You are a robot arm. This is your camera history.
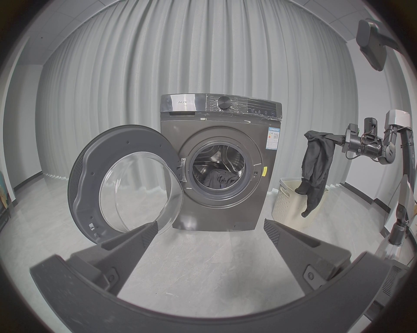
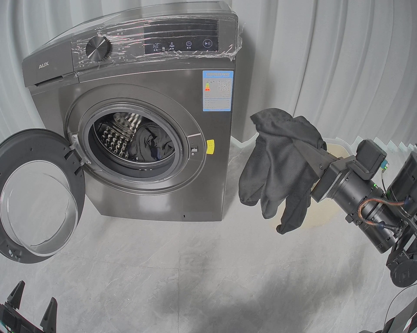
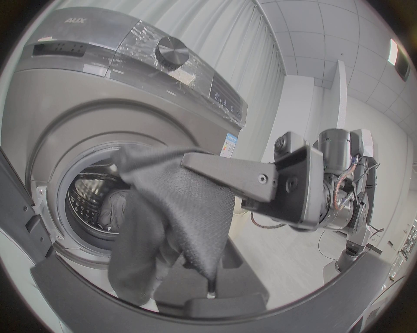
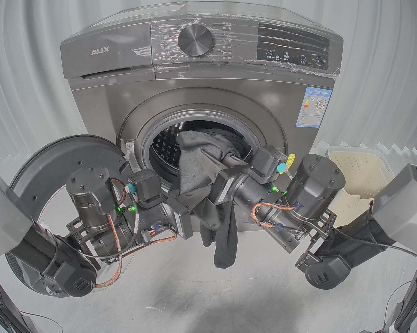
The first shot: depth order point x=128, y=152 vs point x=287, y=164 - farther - point x=287, y=164
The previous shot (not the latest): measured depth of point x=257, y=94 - 132.6 centimeters
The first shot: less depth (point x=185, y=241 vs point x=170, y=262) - point x=170, y=262
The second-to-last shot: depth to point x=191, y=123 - 22.9 centimeters
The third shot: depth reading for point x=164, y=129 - 20.3 centimeters
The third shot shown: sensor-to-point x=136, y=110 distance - 15.4 centimeters
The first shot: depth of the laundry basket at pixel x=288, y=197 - 65.8 centimeters
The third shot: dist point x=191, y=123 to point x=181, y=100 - 5.1 centimeters
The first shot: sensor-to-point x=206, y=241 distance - 66.0 centimeters
